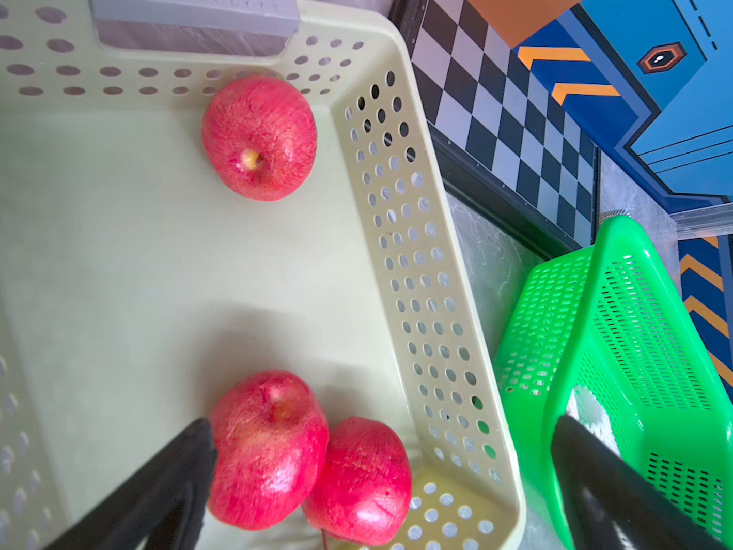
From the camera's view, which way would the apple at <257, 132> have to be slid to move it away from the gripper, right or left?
left
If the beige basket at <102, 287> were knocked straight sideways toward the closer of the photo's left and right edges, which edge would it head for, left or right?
left
